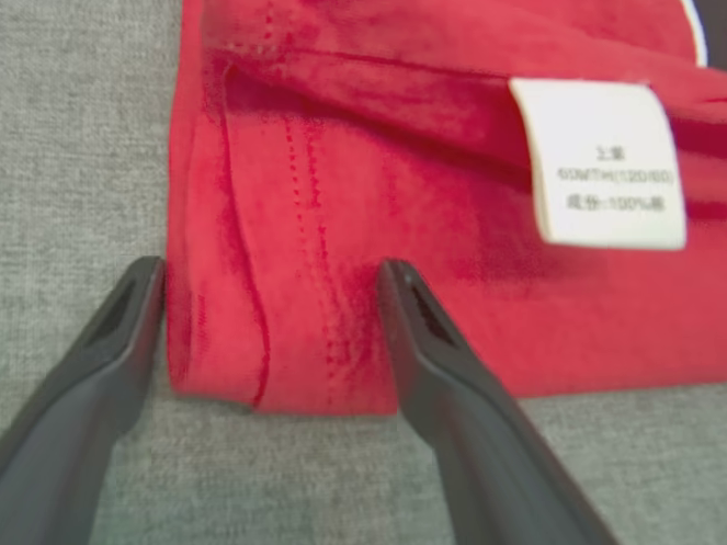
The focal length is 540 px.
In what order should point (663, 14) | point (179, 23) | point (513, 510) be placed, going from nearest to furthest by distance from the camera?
point (513, 510) → point (179, 23) → point (663, 14)

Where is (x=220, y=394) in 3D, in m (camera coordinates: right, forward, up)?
(-0.024, 0.090, -0.021)

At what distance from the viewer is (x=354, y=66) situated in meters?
0.098

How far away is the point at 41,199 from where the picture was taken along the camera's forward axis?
9.0 centimetres

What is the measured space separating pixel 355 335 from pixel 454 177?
4.3cm

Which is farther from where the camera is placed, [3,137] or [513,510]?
[3,137]

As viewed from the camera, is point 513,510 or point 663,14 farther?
point 663,14

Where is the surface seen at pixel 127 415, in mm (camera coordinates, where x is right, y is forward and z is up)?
(-35, 77, -22)

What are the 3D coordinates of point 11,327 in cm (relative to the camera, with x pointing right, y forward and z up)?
(-5.9, 8.2, -1.0)

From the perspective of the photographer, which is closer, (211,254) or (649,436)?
(211,254)

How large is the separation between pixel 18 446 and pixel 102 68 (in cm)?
8.0

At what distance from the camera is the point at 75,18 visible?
105 mm

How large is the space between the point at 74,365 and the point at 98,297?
2.1 cm

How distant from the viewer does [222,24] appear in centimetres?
8.7

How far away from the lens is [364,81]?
0.330 ft

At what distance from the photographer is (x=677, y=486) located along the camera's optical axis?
0.392 ft

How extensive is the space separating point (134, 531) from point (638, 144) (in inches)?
4.04

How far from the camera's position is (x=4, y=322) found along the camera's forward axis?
0.082 meters

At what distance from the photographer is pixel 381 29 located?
96 mm

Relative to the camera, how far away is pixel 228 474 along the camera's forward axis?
8.9cm

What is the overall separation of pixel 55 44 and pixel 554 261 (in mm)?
116

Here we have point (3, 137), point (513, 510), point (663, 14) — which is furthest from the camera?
point (663, 14)
